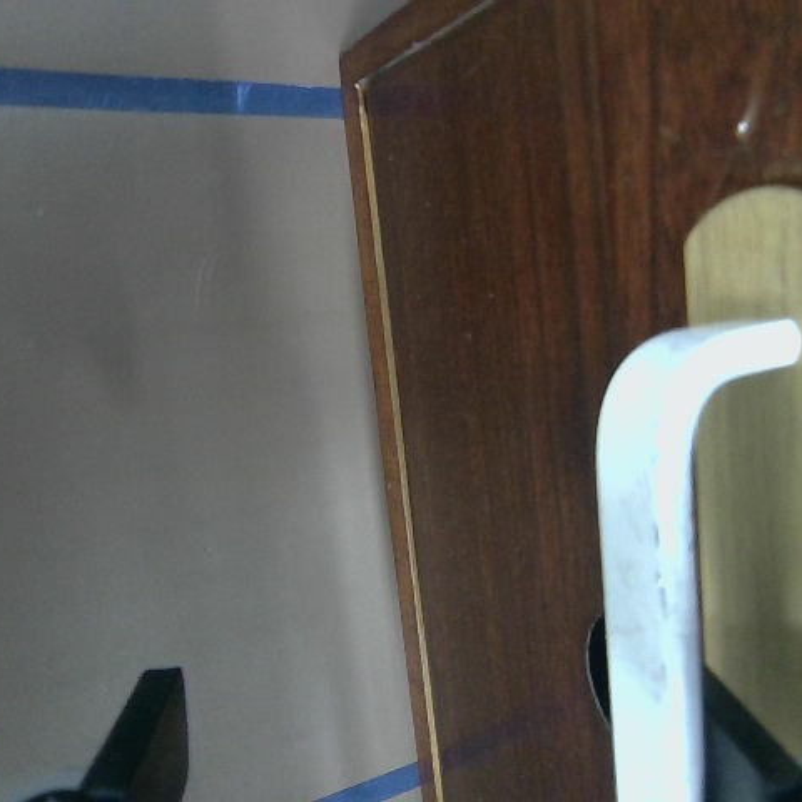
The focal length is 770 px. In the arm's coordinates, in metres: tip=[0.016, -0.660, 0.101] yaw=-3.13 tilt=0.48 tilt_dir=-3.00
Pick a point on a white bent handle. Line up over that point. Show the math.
White bent handle: at (654, 550)
Going straight down, the gripper lands at: (248, 566)
Offset right in the image: about 0.013 m
Offset up in the image: about 0.037 m
Image right, in the arm's axes = (cos(yaw), sin(yaw)) = (cos(-3.13), sin(-3.13)) = (-1.000, -0.012)
Image up, in the arm's axes = (-sin(yaw), cos(yaw)) = (0.012, -1.000)
Move = offset right * image right + offset up * image up = 0.013 * (-1.000, -0.012) + 0.037 * (0.012, -1.000) = (-0.013, -0.037) m
Target = tip + move = (0.016, -0.660) + (-0.013, -0.037) = (0.003, -0.697) m
Length of the move = sqrt((-0.013)^2 + (-0.037)^2) = 0.039 m
Lined up before moving (within 0.02 m)? 0.039 >= 0.02, so no
